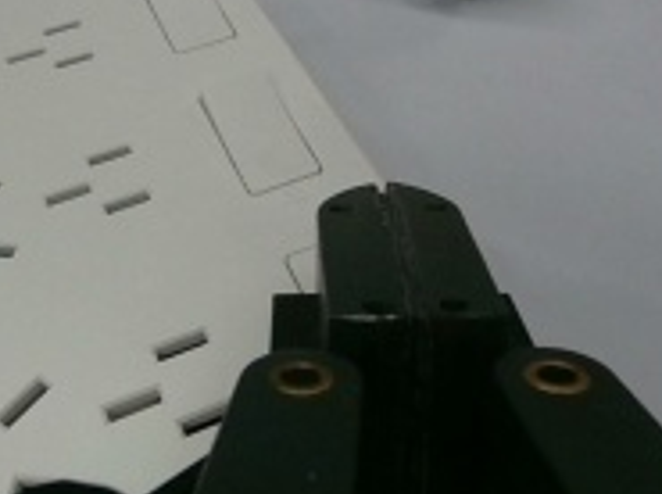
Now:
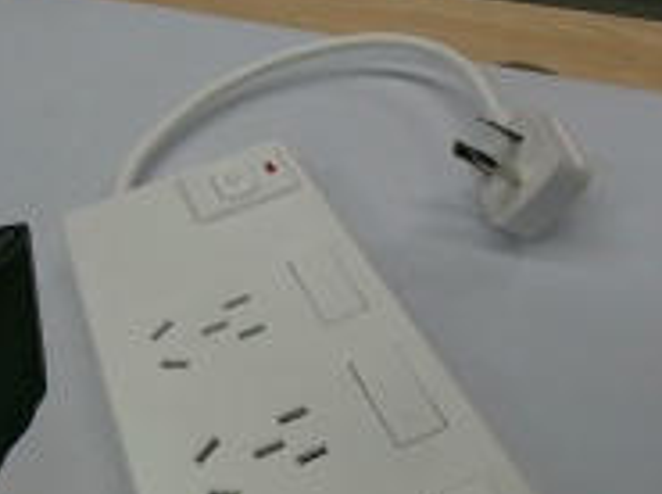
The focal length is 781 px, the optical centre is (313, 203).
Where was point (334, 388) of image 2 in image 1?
[173, 124]
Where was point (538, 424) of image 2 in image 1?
[455, 200]
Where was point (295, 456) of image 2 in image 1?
[102, 204]
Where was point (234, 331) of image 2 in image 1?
[51, 59]
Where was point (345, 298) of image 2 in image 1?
[207, 26]
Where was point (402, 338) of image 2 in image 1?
[277, 70]
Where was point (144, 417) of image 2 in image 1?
out of view
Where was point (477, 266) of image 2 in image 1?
[398, 26]
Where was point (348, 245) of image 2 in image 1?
out of view
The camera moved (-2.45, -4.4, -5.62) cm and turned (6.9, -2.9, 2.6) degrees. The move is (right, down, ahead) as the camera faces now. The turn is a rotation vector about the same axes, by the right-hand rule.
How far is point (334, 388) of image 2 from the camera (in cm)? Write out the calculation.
Match in image 1: (173, 124)
Lens distortion: small
With the camera's turn undone = (173, 124) rotated by (-6.9, 2.9, -2.6) degrees = (213, 224)
Shift in y = 224 - 388 = -164 px
Pixels from centre = 224 - 203 = 21 px
Depth = (focal length × move down - pixels from centre × move ahead) / shift = (781 × (-4.4) - 21 × (-5.62)) / (-164) = (-3436.4 - (-118.02)) / (-164) = -3318.38 / (-164) = 20.2 cm
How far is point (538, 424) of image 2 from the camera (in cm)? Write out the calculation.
Match in image 1: (455, 200)
Lens distortion: small
With the camera's turn undone = (455, 200) rotated by (-6.9, 2.9, -2.6) degrees = (499, 287)
Shift in y = 287 - 424 = -137 px
Pixels from centre = 287 - 203 = 84 px
Depth = (focal length × move down - pixels from centre × move ahead) / shift = (781 × (-4.4) - 84 × (-5.62)) / (-137) = (-3436.4 - (-472.08)) / (-137) = -2964.32 / (-137) = 21.6 cm
